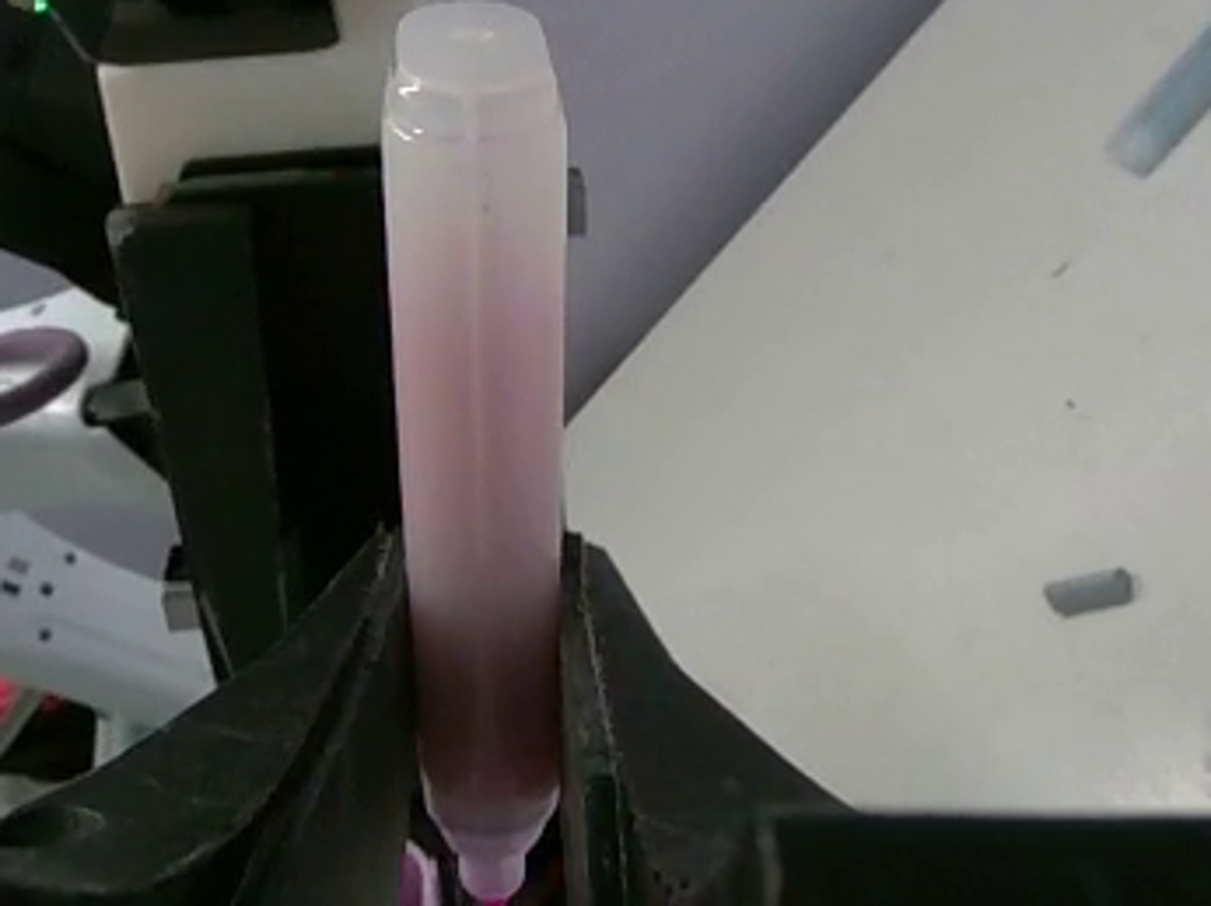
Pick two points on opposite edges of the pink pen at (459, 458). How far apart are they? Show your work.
Actual size ≈ 1.4 cm
Opposite edges: (400, 458), (561, 458)
Size in pixels = 561 - 400 = 161 px
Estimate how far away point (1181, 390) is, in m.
0.54
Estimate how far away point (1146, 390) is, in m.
0.55
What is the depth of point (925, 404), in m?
0.65
